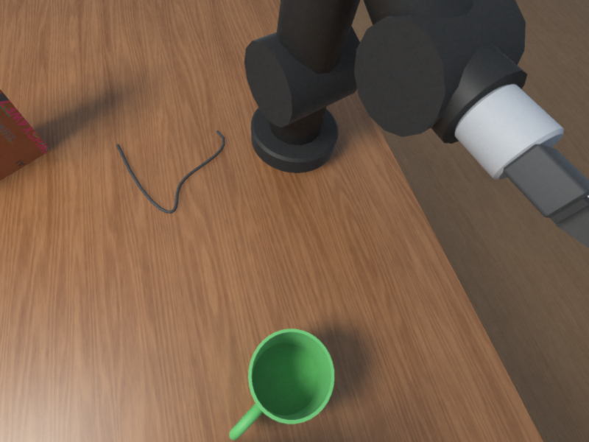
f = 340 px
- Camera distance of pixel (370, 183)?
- 53.5 centimeters or so.
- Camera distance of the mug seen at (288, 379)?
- 38.8 centimeters or so.
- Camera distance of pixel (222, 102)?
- 58.1 centimeters or so.
